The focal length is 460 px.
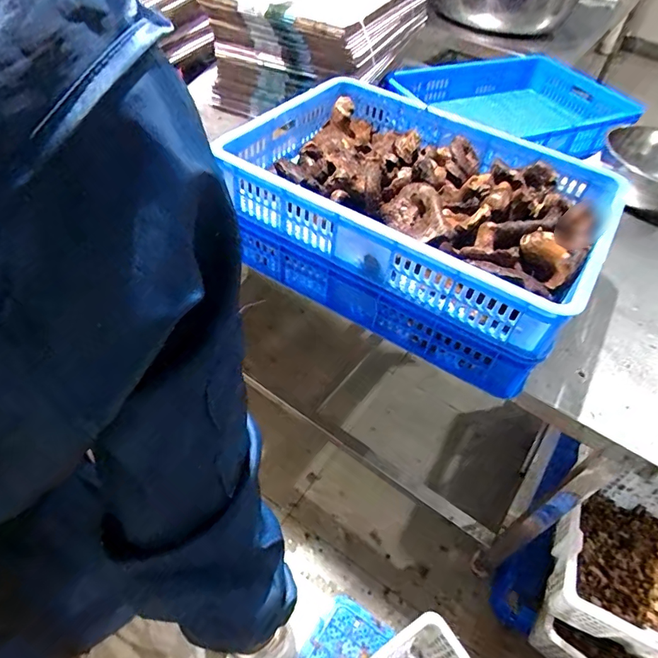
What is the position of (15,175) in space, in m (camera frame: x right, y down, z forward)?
(-0.094, -0.046, 0.139)

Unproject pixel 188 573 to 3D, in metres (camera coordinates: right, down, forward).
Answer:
(-0.097, 0.170, 0.321)

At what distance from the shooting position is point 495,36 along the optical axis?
1.946m

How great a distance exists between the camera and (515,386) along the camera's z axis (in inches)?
25.57

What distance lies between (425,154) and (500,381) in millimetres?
492

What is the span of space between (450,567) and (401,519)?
164mm

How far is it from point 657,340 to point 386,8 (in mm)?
984

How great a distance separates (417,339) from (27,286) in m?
0.619

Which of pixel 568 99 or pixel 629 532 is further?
pixel 568 99

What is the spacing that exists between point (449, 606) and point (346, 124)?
3.768ft

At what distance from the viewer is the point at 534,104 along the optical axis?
1.534 m

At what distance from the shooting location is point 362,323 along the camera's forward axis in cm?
76.3

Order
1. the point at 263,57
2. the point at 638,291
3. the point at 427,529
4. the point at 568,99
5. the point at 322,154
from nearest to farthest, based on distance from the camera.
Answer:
1. the point at 322,154
2. the point at 638,291
3. the point at 263,57
4. the point at 427,529
5. the point at 568,99

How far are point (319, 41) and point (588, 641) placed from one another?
1432mm

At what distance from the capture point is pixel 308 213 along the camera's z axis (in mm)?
696

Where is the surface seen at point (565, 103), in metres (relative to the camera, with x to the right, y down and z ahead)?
(0.741, -0.705, 1.449)

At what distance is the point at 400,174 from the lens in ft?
2.661

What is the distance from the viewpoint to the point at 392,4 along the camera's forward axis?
1149mm

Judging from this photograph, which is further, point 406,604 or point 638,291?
point 406,604

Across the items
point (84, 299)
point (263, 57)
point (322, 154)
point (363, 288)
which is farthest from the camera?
point (263, 57)

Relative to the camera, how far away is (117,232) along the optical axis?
0.522ft

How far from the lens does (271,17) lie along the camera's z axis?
3.430 ft

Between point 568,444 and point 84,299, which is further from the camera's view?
point 568,444
